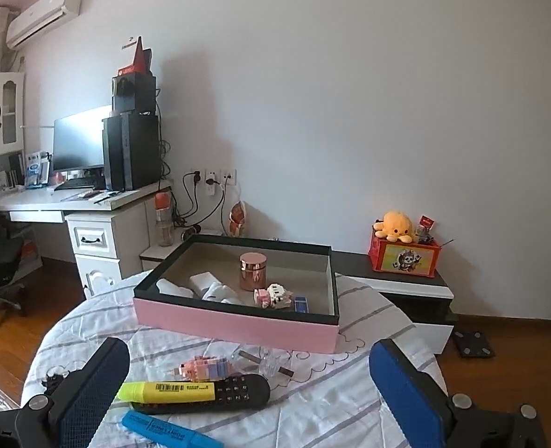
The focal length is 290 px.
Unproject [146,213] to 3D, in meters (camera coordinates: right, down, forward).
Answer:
(-0.607, -0.059, 1.274)

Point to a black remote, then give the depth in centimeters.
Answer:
(233, 395), 25.0 centimeters

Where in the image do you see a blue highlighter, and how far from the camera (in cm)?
(173, 434), 19.2 cm

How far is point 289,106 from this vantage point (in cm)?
132.6

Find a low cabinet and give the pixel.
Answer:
[407, 290]

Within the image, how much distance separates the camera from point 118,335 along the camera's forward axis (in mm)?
327

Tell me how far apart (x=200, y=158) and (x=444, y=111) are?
130.0 cm

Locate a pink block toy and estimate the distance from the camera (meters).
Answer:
(205,367), 0.258 meters

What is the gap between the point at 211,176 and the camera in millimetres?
1470

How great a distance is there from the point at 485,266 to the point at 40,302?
9.283 feet

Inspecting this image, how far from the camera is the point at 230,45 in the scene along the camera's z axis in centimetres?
127.0

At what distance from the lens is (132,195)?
3.780 feet

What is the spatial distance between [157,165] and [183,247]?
104.2 centimetres

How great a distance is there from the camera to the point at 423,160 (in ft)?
4.244

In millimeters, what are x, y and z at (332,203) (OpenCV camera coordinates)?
(287, -104, 1422)

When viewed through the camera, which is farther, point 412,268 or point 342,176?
point 342,176

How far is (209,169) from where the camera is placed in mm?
1462

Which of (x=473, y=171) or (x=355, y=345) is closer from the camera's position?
(x=355, y=345)

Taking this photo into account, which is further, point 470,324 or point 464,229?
point 470,324

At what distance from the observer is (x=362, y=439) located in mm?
208

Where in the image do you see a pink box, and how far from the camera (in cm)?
(233,324), 34.0 cm

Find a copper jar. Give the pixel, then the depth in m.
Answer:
[253,271], 0.459 m

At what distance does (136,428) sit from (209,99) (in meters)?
1.451
